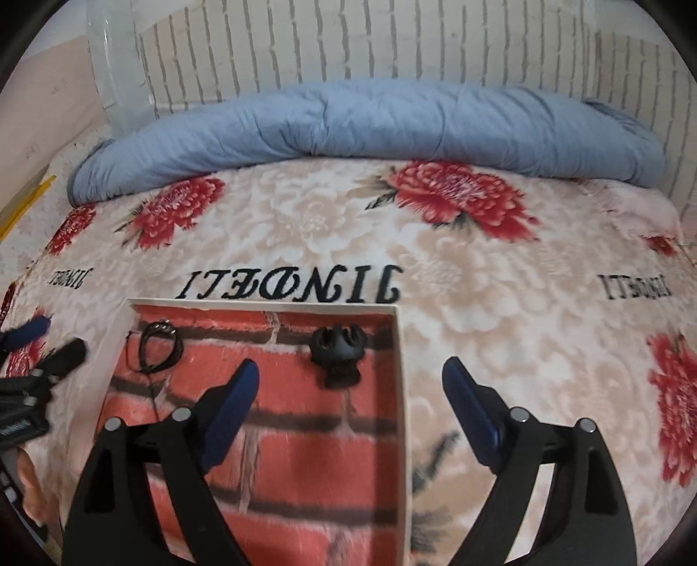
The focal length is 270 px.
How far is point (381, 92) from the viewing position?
0.502 m

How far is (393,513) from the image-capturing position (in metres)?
0.143

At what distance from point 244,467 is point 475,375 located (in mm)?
215

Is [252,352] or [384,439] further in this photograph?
[252,352]

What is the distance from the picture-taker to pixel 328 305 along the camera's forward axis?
0.783 ft

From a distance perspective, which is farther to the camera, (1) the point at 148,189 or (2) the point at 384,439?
(1) the point at 148,189

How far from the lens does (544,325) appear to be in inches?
9.16

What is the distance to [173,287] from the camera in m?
0.308

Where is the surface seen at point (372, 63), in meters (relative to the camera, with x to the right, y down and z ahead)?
(0.076, -0.741, 0.664)

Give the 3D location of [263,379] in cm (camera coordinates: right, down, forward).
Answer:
(-7.7, 8.5, 22.3)

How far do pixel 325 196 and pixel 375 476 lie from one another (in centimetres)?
39.4

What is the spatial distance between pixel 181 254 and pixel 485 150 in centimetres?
59.8

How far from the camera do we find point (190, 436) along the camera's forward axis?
0.212 feet

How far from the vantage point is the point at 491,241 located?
32.4 cm

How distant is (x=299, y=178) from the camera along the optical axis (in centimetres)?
47.5

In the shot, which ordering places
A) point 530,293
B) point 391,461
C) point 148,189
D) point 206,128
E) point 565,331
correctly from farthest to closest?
point 148,189
point 206,128
point 530,293
point 565,331
point 391,461

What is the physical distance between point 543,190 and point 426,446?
0.557 metres
